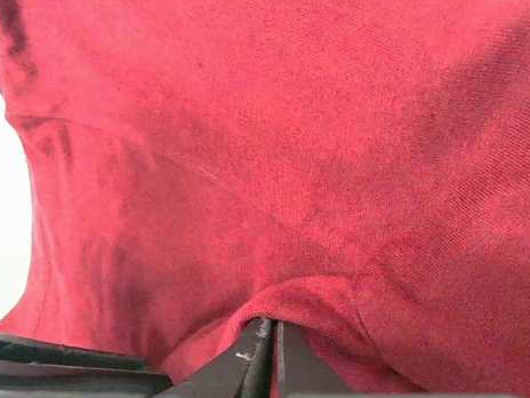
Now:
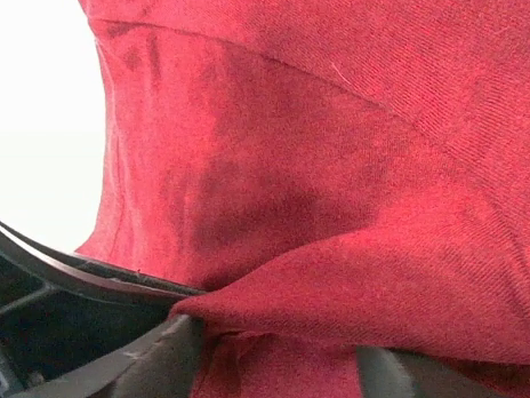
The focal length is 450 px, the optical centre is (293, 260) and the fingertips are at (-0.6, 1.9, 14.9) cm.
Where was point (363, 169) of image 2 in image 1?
[237, 245]
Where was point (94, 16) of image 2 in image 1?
[11, 112]
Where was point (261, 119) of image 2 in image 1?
[155, 201]
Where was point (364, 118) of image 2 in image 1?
[233, 205]
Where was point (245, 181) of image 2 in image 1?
[147, 252]
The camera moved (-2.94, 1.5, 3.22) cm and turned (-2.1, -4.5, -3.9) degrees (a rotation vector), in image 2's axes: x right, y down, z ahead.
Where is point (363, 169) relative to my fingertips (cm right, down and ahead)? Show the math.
Same point in image 1: (237, 245)
Lens distortion: small
With the camera's turn undone = (237, 245) rotated by (2.1, 4.5, 3.9) degrees = (274, 226)
Shift in x = 274 - 363 = -89 px
Pixels from centre = 274 - 293 = -19 px
Depth = (focal length * move right - pixels from centre * move ahead) / shift = (450 * (-2.94) - (-19) * 3.22) / (-89) = (-1323 - (-61.18)) / (-89) = -1261.82 / (-89) = 14.2 cm
Right of the camera = (x - centre x) * depth / focal length = (363 - 293) * 14.2 / 450 = 2.2 cm
Down from the camera = (y - centre y) * depth / focal length = (169 - 260) * 14.2 / 450 = -2.9 cm
Offset = (right, down, depth) - fingertips = (2.2, -2.9, 14.2) - (-0.6, 1.9, 14.9) = (2.8, -4.8, -0.7) cm
Between the fingers? no
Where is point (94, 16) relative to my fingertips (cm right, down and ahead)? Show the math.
Same point in image 1: (11, 112)
Lens distortion: small
With the camera's turn undone = (11, 112) rotated by (2.1, 4.5, 3.9) degrees = (65, 83)
Shift in y = 83 - 16 = 67 px
Pixels from centre = 83 - 260 = -177 px
Depth = (focal length * move down - pixels from centre * move ahead) / shift = (450 * 1.5 - (-177) * 3.22) / 67 = (675 - (-569.94)) / 67 = 1244.94 / 67 = 18.6 cm
Right of the camera ~ -8.3 cm
Down from the camera ~ -10.3 cm
Offset = (right, down, depth) - fingertips = (-8.3, -10.3, 18.6) - (-0.6, 1.9, 14.9) = (-7.7, -12.2, 3.7) cm
Between the fingers? no
